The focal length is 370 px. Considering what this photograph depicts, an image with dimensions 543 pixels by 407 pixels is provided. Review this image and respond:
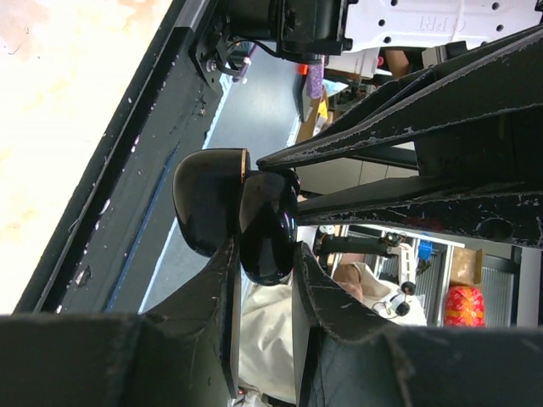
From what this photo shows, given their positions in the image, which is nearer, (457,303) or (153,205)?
(153,205)

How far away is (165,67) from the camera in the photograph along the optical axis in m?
0.362

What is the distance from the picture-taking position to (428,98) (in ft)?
0.385

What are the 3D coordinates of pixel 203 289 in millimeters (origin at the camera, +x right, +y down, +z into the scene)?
(-17, 22, 92)

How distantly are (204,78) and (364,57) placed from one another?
2.444ft

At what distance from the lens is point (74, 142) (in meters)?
0.269

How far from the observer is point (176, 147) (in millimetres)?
405

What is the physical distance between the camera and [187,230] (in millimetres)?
141

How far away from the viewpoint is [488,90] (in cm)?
10.8

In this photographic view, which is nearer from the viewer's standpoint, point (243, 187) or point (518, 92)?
point (518, 92)

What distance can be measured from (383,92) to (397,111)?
0.159 ft

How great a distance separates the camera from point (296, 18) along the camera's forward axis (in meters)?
0.387

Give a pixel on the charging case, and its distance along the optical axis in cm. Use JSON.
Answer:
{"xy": [209, 212], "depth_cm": 13.7}

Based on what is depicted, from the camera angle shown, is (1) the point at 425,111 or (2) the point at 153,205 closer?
(1) the point at 425,111

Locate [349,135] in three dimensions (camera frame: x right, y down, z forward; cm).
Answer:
(2.7, -2.4, 13.0)

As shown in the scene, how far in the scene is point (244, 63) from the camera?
1.716ft

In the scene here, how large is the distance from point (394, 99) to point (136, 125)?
0.848 feet

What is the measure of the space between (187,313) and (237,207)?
0.062m
